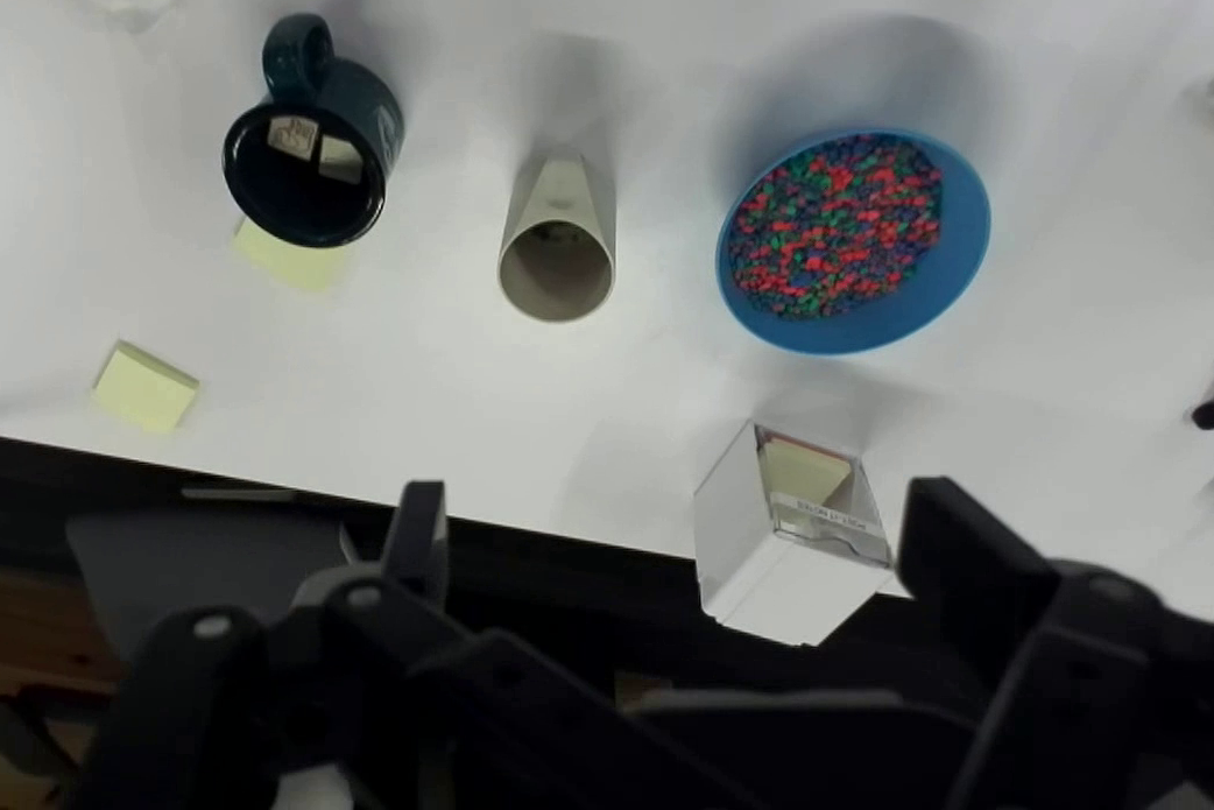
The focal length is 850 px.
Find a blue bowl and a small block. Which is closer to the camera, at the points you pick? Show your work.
Blue bowl: pixel (891, 316), depth: about 61.5 cm
Small block: pixel (146, 392), depth: about 81.1 cm
Depths: 61.5 < 81.1
Closer to the camera: blue bowl
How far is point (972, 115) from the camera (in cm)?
56.8
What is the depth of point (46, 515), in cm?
236.1
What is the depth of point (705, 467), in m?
0.803
